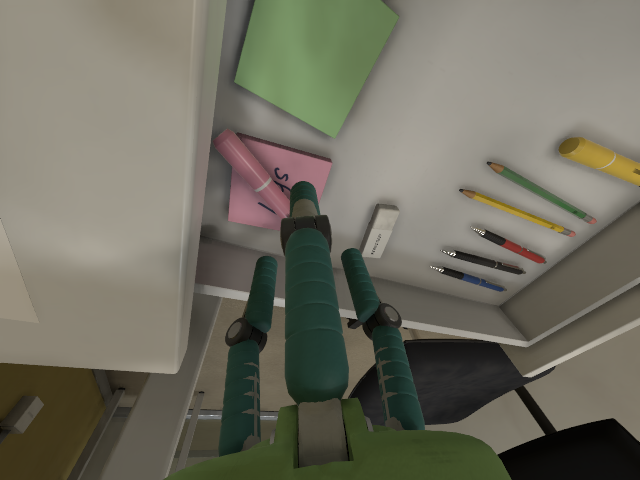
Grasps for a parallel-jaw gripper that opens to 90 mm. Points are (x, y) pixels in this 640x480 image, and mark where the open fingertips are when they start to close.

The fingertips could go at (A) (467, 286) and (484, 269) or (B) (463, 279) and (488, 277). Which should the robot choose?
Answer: A

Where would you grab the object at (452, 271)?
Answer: [[461, 284], [479, 268]]

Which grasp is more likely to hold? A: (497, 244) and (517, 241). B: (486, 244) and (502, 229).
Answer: B

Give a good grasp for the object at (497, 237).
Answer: [[498, 254], [521, 234]]

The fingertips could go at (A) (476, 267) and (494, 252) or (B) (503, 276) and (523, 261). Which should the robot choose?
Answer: A

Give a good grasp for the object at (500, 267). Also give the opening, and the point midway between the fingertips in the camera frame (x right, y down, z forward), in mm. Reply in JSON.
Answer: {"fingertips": [[477, 268], [495, 251]], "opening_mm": 30, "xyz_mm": [207, 25, 281]}

